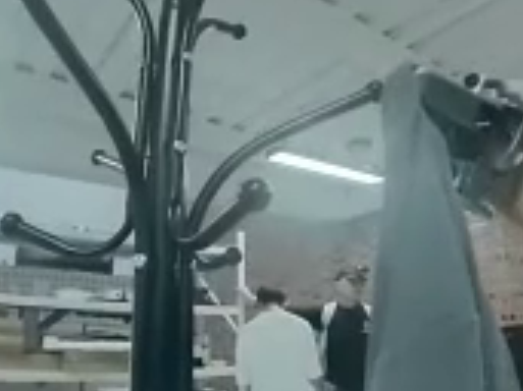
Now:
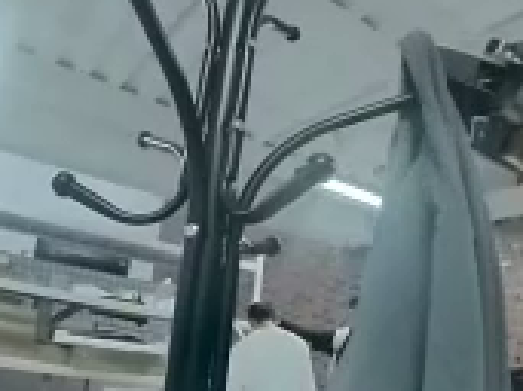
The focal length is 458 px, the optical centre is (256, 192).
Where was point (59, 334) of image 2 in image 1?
[48, 341]
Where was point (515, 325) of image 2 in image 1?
[498, 284]
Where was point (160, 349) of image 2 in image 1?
hidden
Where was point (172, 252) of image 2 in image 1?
hidden
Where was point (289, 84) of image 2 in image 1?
[252, 66]
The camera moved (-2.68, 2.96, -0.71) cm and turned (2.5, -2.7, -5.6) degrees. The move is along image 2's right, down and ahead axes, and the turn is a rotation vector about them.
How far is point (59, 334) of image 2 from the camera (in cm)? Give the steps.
Match in image 1: (48, 341)
Lens distortion: too large to triangulate
Depth by eye ~ 243.6 cm
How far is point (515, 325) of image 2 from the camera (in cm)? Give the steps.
Match in image 1: (498, 284)
Lens distortion: too large to triangulate
Depth by eye ~ 329.4 cm
